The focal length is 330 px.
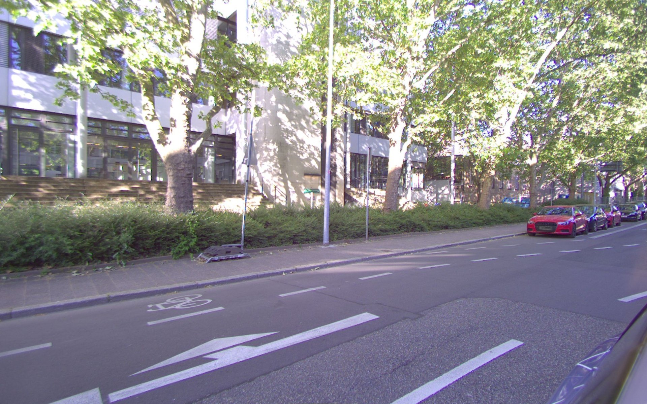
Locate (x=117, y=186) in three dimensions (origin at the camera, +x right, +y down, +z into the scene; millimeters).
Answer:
(-8492, -486, 14113)

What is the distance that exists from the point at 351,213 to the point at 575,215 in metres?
10.4

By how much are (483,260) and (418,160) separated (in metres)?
29.2

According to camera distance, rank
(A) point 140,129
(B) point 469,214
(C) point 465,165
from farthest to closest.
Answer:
(C) point 465,165, (A) point 140,129, (B) point 469,214

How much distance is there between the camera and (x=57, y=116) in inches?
799

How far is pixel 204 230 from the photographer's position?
825 cm

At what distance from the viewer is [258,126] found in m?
19.2

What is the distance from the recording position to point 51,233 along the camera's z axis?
248 inches

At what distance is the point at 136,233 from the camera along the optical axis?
24.1 feet

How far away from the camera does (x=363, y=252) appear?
31.5 feet

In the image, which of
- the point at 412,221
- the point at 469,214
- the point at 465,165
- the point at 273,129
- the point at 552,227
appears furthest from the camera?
the point at 465,165

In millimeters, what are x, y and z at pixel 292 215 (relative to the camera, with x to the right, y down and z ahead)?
(-887, 563, 11115)

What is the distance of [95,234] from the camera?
6855 mm

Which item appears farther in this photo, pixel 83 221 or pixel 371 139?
pixel 371 139

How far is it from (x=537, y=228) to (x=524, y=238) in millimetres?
1676

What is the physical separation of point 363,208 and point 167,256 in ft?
28.2

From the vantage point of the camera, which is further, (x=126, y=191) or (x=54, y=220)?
(x=126, y=191)

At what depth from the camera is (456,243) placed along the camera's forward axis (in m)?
12.1

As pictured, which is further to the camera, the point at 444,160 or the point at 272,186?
the point at 444,160

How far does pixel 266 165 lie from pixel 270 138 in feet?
4.96

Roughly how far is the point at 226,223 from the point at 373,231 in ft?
18.4

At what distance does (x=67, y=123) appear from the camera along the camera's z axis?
16979 mm

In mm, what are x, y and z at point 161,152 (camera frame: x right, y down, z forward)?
(-4027, -1132, 8555)
